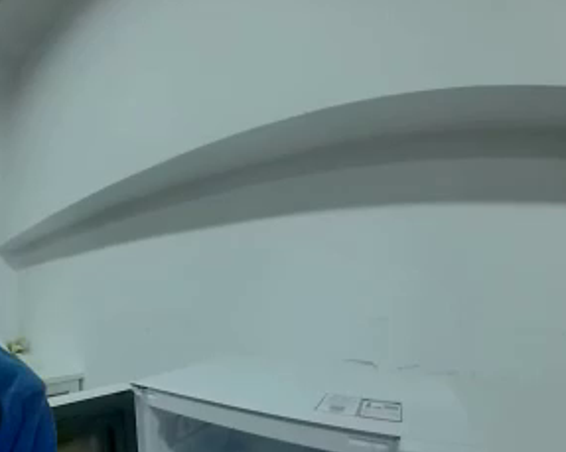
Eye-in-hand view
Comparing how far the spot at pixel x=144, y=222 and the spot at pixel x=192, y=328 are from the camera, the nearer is the spot at pixel x=192, y=328.
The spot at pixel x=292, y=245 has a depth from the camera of 30.2 inches.
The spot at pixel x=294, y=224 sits 30.7 inches from the camera.
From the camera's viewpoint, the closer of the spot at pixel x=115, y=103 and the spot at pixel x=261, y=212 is the spot at pixel x=261, y=212.
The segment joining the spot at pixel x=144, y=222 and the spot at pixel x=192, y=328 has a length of 17.4 inches.
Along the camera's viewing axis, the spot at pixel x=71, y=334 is 43.8 inches out.
